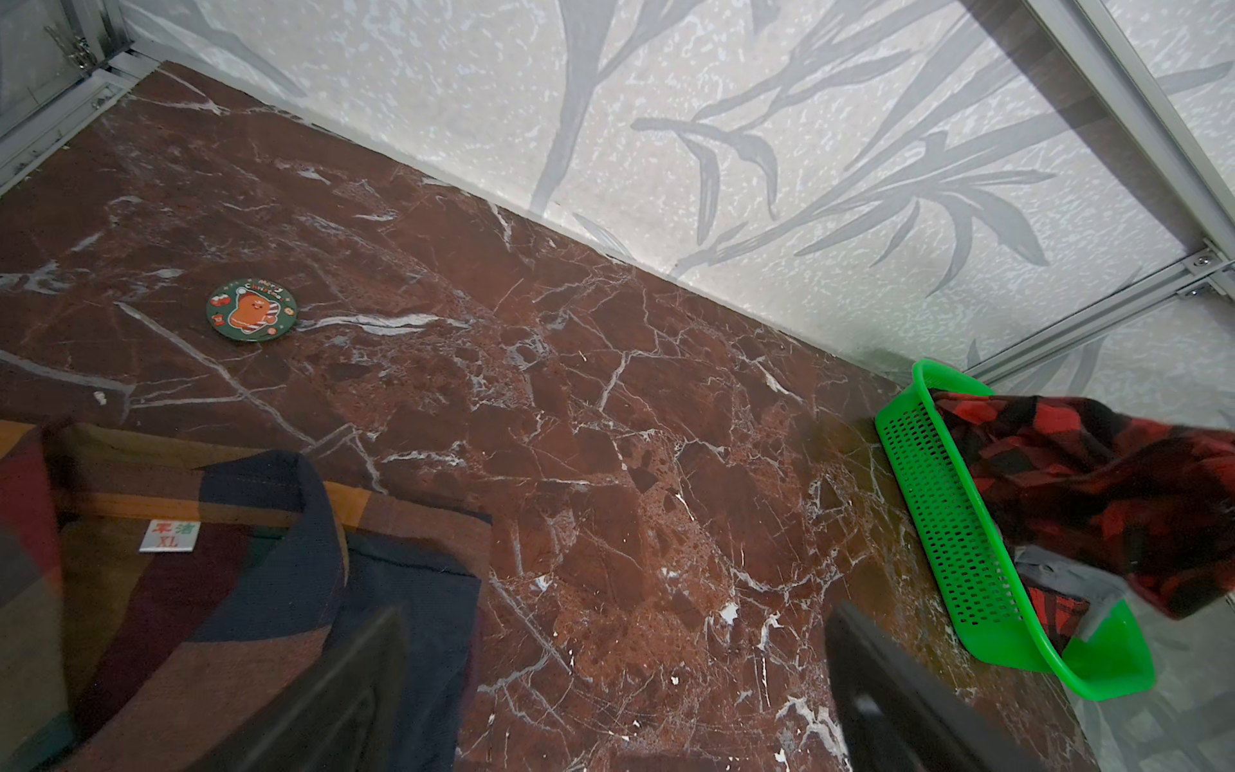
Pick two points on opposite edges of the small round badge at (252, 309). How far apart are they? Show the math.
Real size ≈ 4.6 cm
Edges: (252, 278), (252, 341)
Apparent size = 341 - 278 = 63 px
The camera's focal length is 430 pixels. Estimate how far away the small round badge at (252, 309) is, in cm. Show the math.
Distance from the camera = focal length · real size / apparent size = 430 · 4.6 / 63 = 31.4 cm
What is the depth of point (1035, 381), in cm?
72.3
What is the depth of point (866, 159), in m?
0.489
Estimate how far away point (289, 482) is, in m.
0.232
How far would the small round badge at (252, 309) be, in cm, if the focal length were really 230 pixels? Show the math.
Distance from the camera = focal length · real size / apparent size = 230 · 4.6 / 63 = 16.8 cm
